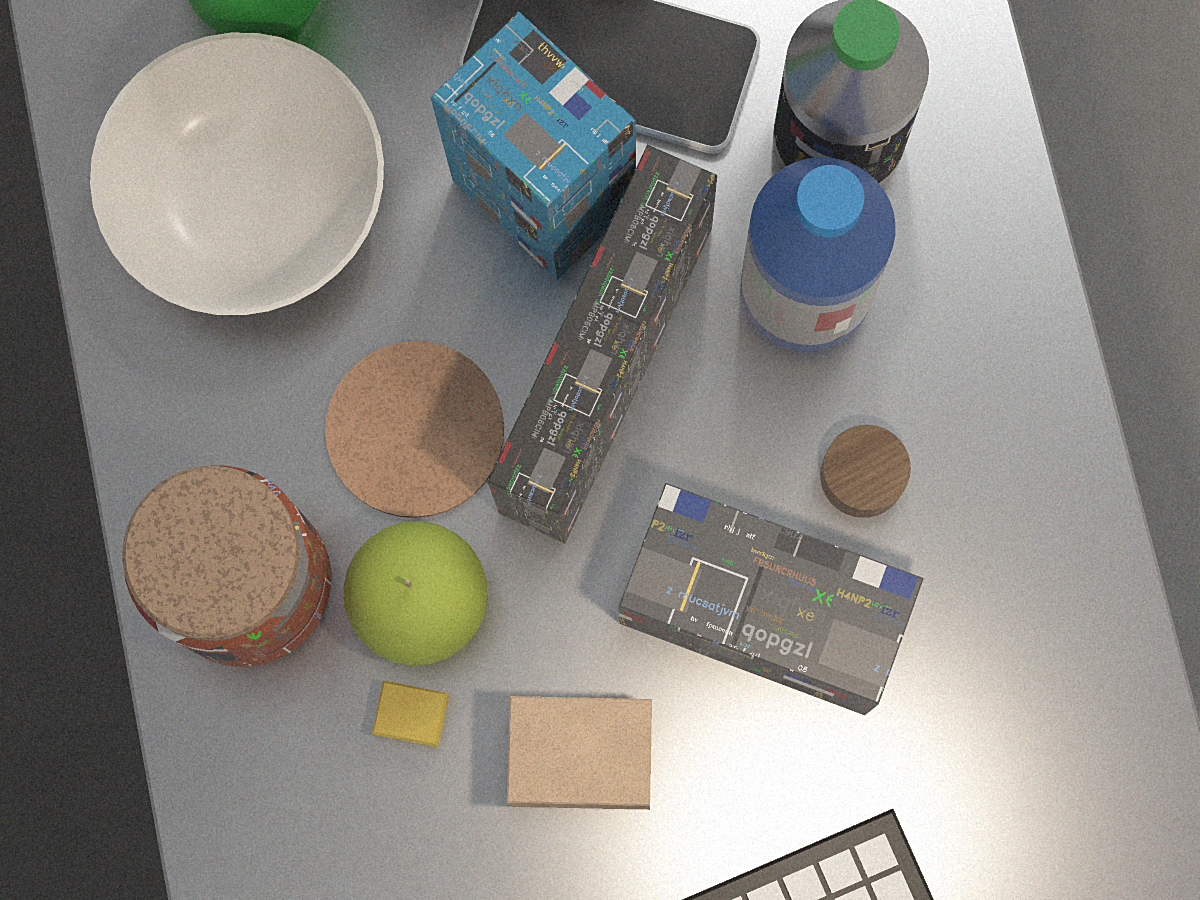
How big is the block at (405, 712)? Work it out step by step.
Real span ≈ 3.4 cm
Endpoints: (377, 707), (444, 720)
Span in pixels = √((444 - 377)² + (720 - 707)²) = 68 px
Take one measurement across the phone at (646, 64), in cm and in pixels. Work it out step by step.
Real span ≈ 14.7 cm
Endpoints: (475, 14), (745, 94)
Span in pixels = √((745 - 475)² + (94 - 14)²) = 282 px
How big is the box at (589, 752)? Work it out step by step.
Real span ≈ 6.7 cm
Endpoints: (508, 751), (650, 754)
Span in pixels = √((650 - 508)² + (754 - 751)²) = 142 px
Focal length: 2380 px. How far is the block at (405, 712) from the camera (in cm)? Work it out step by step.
Depth = focal length × real span / span in pixels = 2380 × 3.4 / 68 = 119.0 cm
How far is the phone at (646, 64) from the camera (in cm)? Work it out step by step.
Depth = focal length × real span / span in pixels = 2380 × 14.7 / 282 = 124.1 cm
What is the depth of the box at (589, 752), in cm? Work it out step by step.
Depth = focal length × real span / span in pixels = 2380 × 6.7 / 142 = 112.3 cm
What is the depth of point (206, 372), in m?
1.22
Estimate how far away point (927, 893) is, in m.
1.15
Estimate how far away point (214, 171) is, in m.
1.23
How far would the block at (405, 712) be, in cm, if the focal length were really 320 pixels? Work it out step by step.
Depth = focal length × real span / span in pixels = 320 × 3.4 / 68 = 16.0 cm
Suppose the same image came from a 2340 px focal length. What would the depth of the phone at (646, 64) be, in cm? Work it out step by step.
Depth = focal length × real span / span in pixels = 2340 × 14.7 / 282 = 122.0 cm
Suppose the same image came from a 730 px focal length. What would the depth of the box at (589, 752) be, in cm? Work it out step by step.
Depth = focal length × real span / span in pixels = 730 × 6.7 / 142 = 34.4 cm
